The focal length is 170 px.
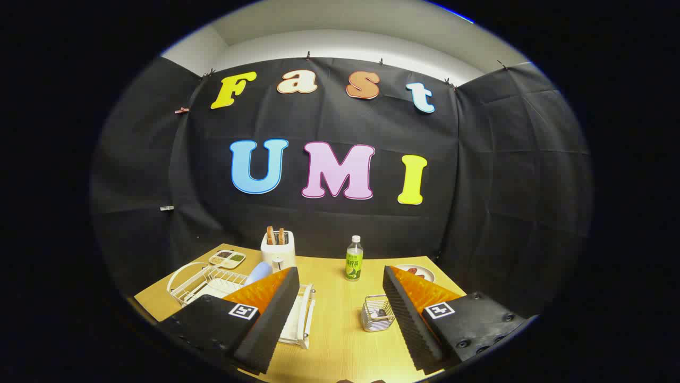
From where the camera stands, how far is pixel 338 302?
0.47m

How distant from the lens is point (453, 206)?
0.96 m

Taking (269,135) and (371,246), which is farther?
(371,246)

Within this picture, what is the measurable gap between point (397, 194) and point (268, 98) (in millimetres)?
919

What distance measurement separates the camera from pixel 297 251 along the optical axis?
834 millimetres

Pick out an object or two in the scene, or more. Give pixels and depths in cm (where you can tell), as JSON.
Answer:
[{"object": "bottle", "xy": [354, 259], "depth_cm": 57.8}, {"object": "counter", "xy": [340, 340]}, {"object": "small wire basket", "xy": [377, 313]}, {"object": "pale blue plate", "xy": [258, 272]}, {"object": "white toaster", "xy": [278, 249], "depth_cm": 53.5}, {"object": "small divided tray", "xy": [227, 258], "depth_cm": 60.6}]

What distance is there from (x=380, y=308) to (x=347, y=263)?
0.23m

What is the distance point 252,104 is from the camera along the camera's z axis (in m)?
0.71

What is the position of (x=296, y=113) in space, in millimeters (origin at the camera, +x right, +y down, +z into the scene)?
(-242, -489, 752)

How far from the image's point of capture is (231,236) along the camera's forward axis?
2.609ft

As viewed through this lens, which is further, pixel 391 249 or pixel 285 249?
pixel 391 249

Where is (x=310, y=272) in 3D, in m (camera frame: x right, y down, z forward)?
(-0.143, 0.352, 0.660)

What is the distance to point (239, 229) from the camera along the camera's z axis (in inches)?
30.88

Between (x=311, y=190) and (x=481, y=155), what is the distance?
104.1 cm

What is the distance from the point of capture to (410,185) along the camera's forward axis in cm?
88.6

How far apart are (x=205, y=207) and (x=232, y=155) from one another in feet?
1.24

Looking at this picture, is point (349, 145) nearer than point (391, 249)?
Yes

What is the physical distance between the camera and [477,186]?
32.69 inches
